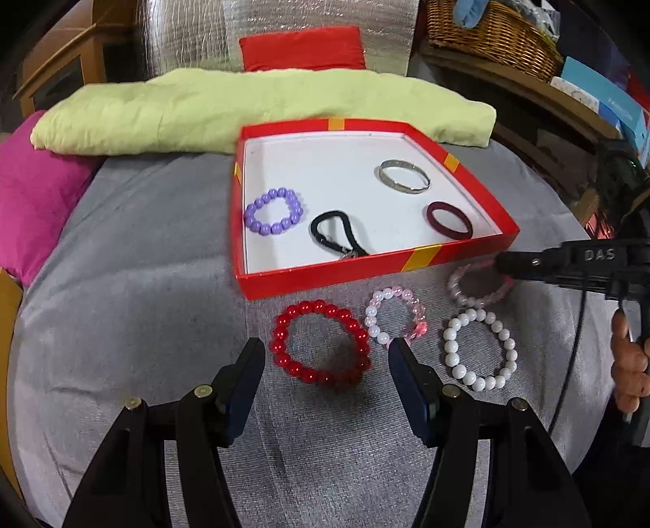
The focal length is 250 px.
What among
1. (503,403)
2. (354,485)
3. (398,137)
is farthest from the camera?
(398,137)

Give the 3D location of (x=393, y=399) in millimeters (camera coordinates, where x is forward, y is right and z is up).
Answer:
(133, 41, -72)

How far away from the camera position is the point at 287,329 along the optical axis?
16.0 centimetres

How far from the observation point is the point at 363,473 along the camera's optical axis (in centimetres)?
10.7

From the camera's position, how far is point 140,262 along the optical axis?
0.184m

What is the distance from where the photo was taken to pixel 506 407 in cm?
6.1

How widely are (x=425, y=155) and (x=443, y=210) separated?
0.141 meters

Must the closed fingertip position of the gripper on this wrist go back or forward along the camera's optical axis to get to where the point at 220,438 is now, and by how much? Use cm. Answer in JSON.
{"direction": "back", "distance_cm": 7.0}

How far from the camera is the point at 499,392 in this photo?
131 millimetres

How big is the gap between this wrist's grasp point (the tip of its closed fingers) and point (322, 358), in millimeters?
23

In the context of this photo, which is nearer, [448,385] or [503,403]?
[448,385]

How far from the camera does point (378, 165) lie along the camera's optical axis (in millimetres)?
281

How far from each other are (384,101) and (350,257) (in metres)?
0.348

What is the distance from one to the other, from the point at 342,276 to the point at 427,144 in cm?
27.4

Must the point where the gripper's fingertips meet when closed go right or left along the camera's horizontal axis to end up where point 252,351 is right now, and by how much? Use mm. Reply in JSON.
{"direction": "left", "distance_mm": 31}

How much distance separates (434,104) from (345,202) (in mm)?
331

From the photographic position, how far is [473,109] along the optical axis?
13.64 inches

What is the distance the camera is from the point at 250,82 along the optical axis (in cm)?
27.7

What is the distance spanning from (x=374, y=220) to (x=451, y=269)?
0.269 ft

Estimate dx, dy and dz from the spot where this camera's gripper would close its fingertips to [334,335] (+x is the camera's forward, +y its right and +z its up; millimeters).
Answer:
(28, 7, -2)

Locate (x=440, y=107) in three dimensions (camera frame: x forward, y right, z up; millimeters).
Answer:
(346, 217, 321)

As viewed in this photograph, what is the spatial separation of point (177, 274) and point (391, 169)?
25.8 centimetres

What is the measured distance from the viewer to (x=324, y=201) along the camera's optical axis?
23.3 cm

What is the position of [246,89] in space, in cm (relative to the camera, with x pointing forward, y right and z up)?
(26.9, -11.1, 27.1)

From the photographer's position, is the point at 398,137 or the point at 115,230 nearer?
the point at 115,230

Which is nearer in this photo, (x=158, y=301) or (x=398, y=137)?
(x=158, y=301)

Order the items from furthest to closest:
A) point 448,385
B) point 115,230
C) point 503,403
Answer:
point 115,230 → point 503,403 → point 448,385
